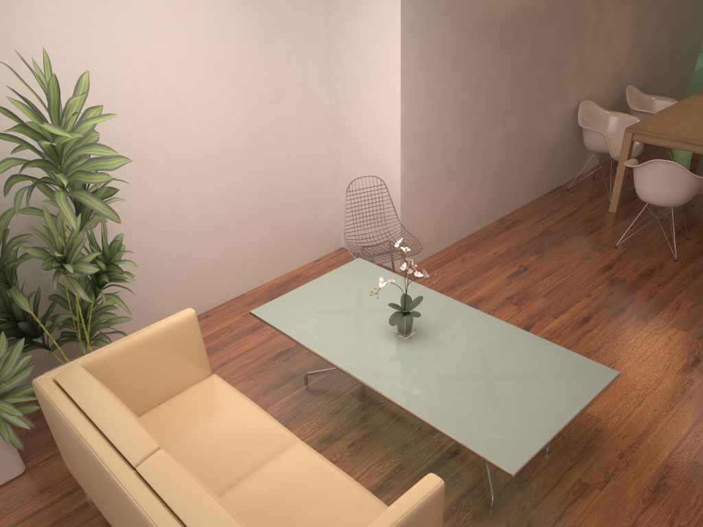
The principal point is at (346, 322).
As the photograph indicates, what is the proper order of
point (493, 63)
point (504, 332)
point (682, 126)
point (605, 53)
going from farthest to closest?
point (605, 53)
point (682, 126)
point (493, 63)
point (504, 332)

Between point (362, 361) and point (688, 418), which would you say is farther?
point (688, 418)

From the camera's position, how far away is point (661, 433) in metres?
3.44

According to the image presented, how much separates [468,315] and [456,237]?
7.10 ft

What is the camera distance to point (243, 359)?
4.20m

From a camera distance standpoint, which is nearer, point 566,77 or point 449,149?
point 449,149

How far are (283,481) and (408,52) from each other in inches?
121

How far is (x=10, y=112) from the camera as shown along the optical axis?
111 inches

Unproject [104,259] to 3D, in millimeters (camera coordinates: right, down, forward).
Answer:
(-1325, -342, 3312)

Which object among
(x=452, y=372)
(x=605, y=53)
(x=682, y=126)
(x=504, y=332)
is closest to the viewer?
(x=452, y=372)

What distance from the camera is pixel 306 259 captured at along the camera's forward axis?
5.31 metres

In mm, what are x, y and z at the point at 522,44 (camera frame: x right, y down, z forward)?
(1478, -2341, 5111)

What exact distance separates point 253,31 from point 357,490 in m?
3.17

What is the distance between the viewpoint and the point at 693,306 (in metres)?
4.49

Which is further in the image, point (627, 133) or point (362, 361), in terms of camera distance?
point (627, 133)

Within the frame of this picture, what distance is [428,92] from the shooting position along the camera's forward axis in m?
4.52

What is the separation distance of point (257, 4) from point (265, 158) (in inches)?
40.9

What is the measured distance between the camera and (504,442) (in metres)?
2.67

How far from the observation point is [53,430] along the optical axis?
115 inches

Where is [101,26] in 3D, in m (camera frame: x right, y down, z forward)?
(-1.40, -1.69, 3.46)

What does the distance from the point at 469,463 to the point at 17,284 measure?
2.61 m

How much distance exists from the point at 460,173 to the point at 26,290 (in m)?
3.46

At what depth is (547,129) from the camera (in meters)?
5.92
